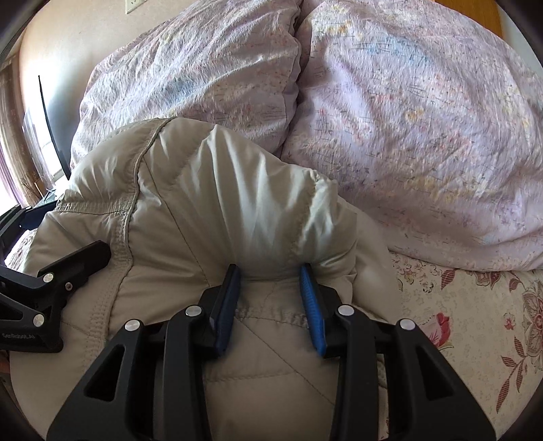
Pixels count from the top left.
### Need depth of the point at x=146, y=183 from the camera. Report lengths in centimetres. Tell me briefly.
Somewhere near 10.7 cm.

### Which of the point at x=316, y=113 or the point at x=126, y=139 is the shorter distance from the camera? Tell me briefly.
The point at x=126, y=139 is closer.

### Now find how far the point at x=126, y=139 is from the point at x=316, y=113. Report lengths in centimetres. Tell me briefly.
My estimate is 18.1 cm.

### How far back from the lens is the point at x=249, y=318? Report lengths in centimetres. Tell me briefly.
9.4 cm or so.

### How far is the point at x=146, y=183 located from the point at x=94, y=251? Report lengths in centimetres. Tell me briefly.
The distance is about 5.3 cm.

### What distance is the point at x=94, y=251 from the camera at? Report lengths in centimetres. Tell me briefly.
I'd estimate 8.9 cm.

